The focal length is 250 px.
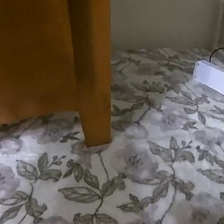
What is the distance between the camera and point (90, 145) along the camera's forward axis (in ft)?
1.310

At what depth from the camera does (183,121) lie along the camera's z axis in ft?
1.510

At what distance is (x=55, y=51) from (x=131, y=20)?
1.528ft

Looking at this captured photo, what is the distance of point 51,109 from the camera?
34.0cm

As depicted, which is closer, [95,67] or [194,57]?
[95,67]

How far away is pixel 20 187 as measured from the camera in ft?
1.106

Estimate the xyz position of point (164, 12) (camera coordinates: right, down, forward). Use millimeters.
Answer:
(156, -302, 691)

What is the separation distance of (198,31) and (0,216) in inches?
29.41

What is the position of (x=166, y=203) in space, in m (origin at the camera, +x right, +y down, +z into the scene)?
(0.078, 0.124, 0.322)

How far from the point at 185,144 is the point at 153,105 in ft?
0.375

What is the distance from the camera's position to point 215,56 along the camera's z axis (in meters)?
0.721

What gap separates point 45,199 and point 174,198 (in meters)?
0.184

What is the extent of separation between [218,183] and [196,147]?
0.257ft

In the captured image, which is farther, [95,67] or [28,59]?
[95,67]

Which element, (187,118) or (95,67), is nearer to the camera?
(95,67)

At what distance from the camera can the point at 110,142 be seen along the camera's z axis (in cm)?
41.0

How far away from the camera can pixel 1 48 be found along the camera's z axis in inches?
10.08

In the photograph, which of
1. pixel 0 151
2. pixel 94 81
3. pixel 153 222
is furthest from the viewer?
pixel 0 151

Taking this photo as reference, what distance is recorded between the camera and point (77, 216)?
0.992 ft

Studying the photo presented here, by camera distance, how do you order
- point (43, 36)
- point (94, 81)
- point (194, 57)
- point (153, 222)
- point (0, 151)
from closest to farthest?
point (43, 36) < point (153, 222) < point (94, 81) < point (0, 151) < point (194, 57)

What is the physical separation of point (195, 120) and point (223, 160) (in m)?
0.105

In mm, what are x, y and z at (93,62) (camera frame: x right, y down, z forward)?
(-23, -65, 316)

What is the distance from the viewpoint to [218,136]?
43.2cm
